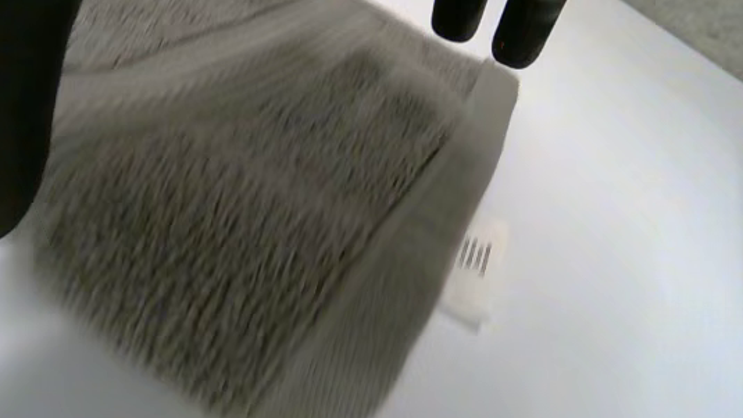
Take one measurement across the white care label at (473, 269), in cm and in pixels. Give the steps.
Actual size ≈ 1.6 cm
Endpoints: (455, 262), (498, 279)
Apparent size = sqrt((498 - 455)^2 + (279 - 262)^2) = 46 px
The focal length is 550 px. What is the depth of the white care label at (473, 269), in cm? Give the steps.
Distance = focal length * actual size / apparent size = 550 * 1.6 / 46 = 19.1 cm
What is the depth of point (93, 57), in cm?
18.3
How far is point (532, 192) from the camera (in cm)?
22.4
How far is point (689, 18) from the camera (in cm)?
51.1
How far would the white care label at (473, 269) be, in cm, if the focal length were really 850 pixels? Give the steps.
Distance = focal length * actual size / apparent size = 850 * 1.6 / 46 = 29.6 cm
